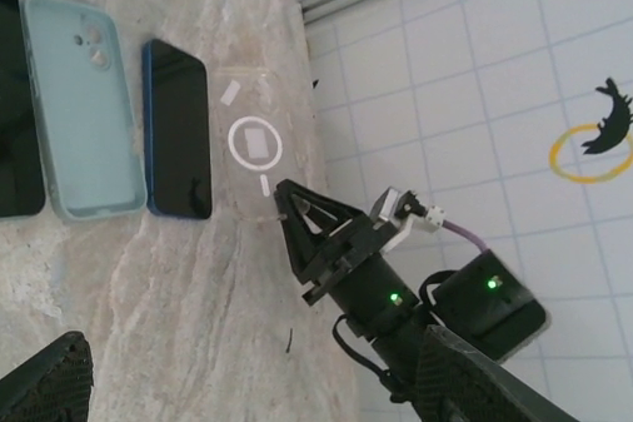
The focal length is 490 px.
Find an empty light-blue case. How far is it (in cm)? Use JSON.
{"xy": [86, 107], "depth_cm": 34.1}
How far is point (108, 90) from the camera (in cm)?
35.9
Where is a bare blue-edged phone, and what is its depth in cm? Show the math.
Pixel: (178, 128)
Endpoints: (173, 47), (179, 217)
Span in pixels = √((179 − 173)² + (217 − 47)²) = 170 px
True span ≈ 14.6 cm
Depth = focal length × true span ÷ span in pixels = 490 × 14.6 ÷ 170 = 42.1 cm
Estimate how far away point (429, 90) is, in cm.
64.8
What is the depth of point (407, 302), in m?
0.392
